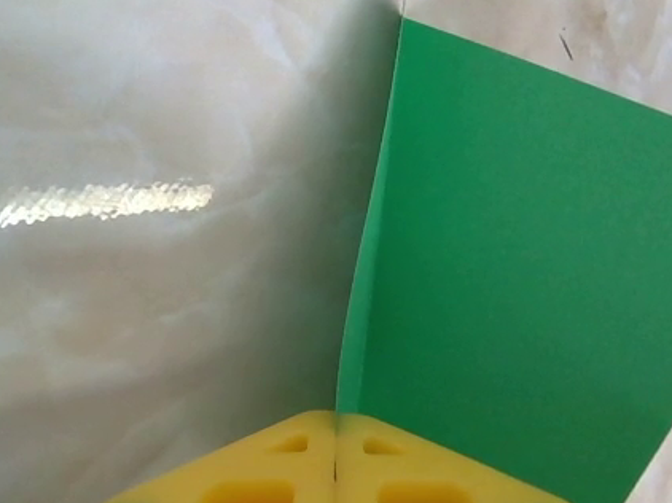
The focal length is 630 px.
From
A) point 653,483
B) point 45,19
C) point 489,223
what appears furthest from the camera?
point 653,483

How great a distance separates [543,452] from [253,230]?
6.1 cm

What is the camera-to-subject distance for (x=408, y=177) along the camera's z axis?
4.31 inches

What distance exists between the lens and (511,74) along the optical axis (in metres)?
0.10

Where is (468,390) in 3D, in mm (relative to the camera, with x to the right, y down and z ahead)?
(23, 24, 108)

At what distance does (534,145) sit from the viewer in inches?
3.98

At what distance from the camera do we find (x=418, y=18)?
132mm

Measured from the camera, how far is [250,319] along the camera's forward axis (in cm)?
10.9

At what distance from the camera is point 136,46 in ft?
0.29

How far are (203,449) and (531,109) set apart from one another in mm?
78

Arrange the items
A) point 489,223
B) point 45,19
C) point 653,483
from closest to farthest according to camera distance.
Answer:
point 45,19 → point 489,223 → point 653,483

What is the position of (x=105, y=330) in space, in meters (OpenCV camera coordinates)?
(-0.033, 0.011, 0.091)

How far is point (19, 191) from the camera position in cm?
8.1

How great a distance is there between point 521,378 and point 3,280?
0.259ft

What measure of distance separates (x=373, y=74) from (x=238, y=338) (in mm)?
58

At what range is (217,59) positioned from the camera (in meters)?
0.10

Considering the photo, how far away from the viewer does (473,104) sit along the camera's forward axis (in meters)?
0.11

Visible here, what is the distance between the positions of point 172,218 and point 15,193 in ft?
0.08

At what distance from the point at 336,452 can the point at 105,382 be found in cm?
3.7

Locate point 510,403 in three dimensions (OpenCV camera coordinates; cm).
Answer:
(2.9, 2.5, 10.6)

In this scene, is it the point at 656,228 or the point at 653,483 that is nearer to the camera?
the point at 656,228

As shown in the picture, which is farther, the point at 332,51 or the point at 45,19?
the point at 332,51

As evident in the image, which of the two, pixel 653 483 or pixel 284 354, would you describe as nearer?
pixel 284 354
